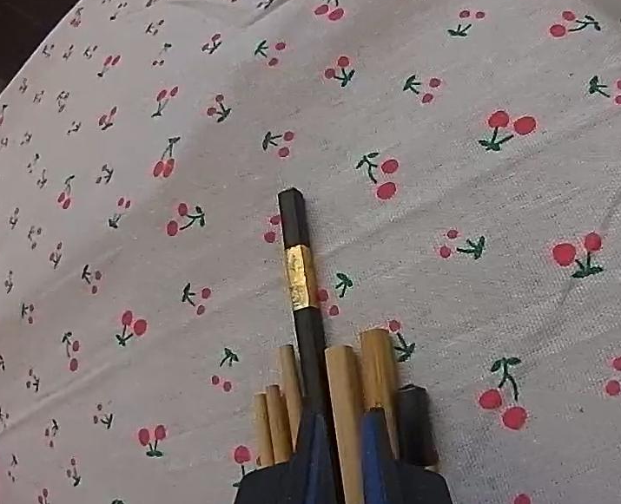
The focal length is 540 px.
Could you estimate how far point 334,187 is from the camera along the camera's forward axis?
17.1cm

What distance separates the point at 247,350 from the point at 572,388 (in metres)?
0.099

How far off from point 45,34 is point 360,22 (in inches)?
30.34

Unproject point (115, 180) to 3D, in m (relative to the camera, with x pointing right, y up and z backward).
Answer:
(-0.085, 0.032, -0.223)

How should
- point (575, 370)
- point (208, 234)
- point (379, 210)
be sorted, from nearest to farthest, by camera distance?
point (575, 370) → point (379, 210) → point (208, 234)

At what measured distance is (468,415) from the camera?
12.8 cm

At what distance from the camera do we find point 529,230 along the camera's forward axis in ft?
0.442

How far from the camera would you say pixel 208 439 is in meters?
0.166

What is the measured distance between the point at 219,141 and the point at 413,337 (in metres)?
0.104

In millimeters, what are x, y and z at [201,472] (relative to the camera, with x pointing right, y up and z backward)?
(-37, -72, -164)

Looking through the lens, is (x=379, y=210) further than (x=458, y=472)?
Yes

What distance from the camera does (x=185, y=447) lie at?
170mm

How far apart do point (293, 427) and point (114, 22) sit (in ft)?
0.839

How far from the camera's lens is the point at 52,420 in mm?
214

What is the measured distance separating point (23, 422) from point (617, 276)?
0.846ft

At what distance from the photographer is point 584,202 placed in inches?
5.09

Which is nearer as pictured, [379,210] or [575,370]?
[575,370]

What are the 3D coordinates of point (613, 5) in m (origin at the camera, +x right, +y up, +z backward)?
(0.115, 0.099, -0.168)

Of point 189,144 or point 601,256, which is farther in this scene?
point 189,144

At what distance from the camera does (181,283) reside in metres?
0.190

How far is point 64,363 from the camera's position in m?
0.217

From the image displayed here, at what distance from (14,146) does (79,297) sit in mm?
155

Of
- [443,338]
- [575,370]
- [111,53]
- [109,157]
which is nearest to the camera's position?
[575,370]
